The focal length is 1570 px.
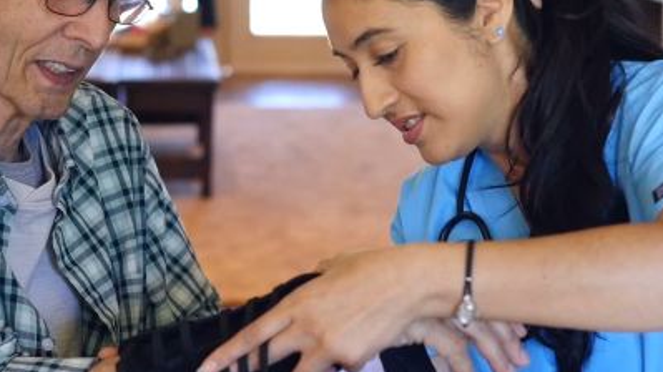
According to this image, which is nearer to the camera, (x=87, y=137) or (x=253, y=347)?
(x=253, y=347)

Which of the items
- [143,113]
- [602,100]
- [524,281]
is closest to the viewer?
[524,281]

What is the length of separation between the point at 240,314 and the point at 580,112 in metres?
0.43

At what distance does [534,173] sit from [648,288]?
0.36m

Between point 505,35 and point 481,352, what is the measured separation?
34 cm

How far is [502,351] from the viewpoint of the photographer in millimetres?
1473

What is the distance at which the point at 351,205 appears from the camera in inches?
226

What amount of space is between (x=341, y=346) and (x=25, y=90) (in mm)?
527

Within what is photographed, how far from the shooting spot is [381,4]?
1529 millimetres

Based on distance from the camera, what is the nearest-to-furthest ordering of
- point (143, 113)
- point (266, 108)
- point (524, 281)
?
1. point (524, 281)
2. point (143, 113)
3. point (266, 108)

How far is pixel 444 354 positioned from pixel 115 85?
4170 mm

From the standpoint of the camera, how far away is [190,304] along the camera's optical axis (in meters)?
1.91

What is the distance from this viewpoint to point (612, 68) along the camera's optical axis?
1640mm

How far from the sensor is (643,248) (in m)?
1.29

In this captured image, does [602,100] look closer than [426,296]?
No

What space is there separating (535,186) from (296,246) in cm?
354

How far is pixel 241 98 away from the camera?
8093mm

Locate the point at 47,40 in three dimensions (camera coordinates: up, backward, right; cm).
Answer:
(15, -165, -30)

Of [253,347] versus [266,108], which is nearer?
[253,347]

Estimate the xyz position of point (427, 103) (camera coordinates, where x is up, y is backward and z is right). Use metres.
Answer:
(0.08, -1.56, 0.10)

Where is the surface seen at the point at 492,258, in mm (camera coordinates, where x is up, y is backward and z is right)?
(-60, -1303, 134)

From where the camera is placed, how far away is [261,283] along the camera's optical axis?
15.4 feet

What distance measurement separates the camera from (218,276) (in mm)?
4771
